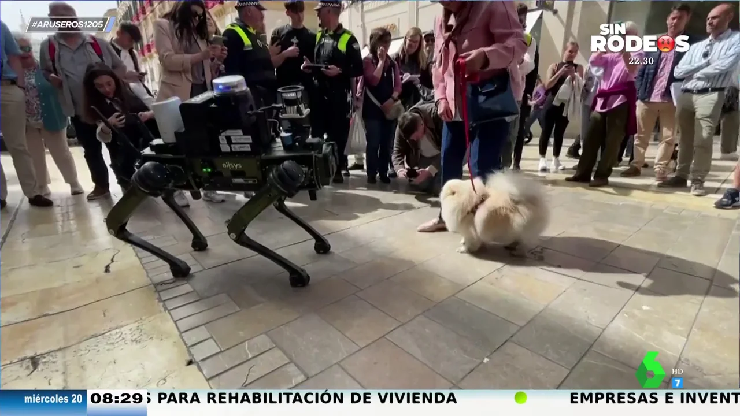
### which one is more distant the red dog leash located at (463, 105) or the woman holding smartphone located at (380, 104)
The more distant is the woman holding smartphone.

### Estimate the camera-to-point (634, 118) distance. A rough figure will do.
Estimated at 4.1 m.

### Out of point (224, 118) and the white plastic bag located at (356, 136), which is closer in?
It's point (224, 118).

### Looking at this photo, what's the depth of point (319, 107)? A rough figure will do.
Looks like 4.4 m.

